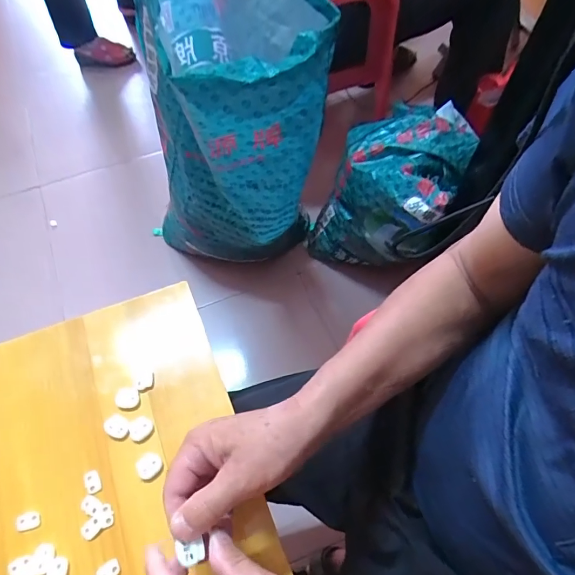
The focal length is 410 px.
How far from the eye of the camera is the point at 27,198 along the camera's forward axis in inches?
48.89

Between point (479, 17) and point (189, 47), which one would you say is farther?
point (479, 17)

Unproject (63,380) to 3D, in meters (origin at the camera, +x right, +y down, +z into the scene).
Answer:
(-0.235, 0.099, 0.418)

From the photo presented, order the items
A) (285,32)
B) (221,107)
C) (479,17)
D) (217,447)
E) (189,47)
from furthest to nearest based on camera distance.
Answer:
(479,17), (189,47), (285,32), (221,107), (217,447)

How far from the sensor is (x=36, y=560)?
32.3 centimetres

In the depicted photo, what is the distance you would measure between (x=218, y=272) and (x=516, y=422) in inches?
32.19

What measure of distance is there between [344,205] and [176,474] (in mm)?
775

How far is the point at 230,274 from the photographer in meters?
1.047

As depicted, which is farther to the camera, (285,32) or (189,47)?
(189,47)

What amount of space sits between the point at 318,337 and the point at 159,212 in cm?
64.6

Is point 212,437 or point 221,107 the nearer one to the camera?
point 212,437

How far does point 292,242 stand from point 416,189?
1.332 ft

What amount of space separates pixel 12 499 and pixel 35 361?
136 millimetres

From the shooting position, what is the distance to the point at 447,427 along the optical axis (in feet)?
1.231

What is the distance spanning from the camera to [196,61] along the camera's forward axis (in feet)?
2.924

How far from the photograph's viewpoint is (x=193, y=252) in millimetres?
1035

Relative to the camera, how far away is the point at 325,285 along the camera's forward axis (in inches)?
45.42

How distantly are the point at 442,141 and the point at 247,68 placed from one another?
46.6 cm

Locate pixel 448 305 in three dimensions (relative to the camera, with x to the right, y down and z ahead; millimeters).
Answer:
(140, 17, 368)

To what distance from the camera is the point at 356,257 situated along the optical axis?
1024mm

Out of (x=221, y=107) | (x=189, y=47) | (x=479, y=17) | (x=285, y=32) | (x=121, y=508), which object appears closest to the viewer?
(x=121, y=508)

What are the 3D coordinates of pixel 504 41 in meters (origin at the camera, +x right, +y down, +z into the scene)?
(0.529, -0.596, 1.106)

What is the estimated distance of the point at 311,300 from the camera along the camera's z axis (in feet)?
3.819
